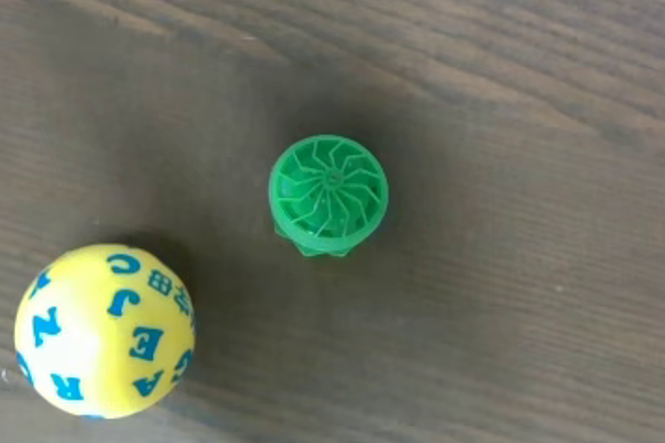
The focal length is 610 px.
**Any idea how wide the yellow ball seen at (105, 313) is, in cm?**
6.2 centimetres

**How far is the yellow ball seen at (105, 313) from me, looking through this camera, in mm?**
204 millimetres

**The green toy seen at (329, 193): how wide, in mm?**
50 millimetres

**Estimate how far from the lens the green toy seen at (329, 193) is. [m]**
0.257 metres

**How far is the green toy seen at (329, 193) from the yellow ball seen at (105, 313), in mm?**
107 millimetres

